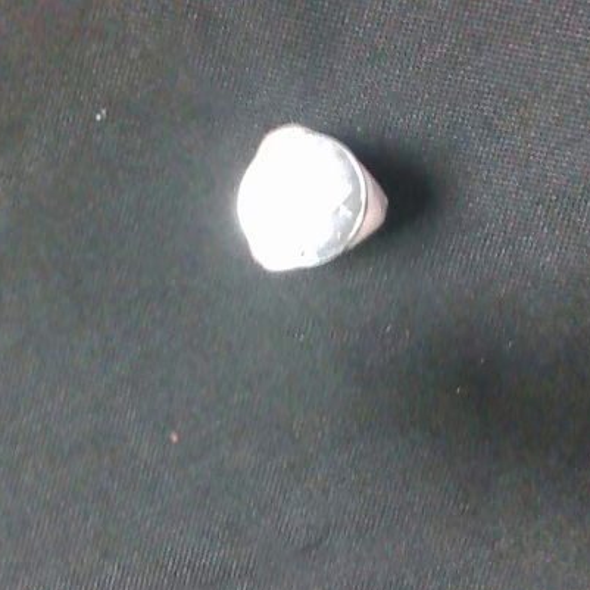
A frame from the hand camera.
**Question:** Not the length, the width: how wide is the bottle, in inches? Leave out the unit.
**Answer:** 1.5

**Question:** So how far away from us is the bottle in this picture, in inches? Leave out the unit.
**Answer:** 9.0

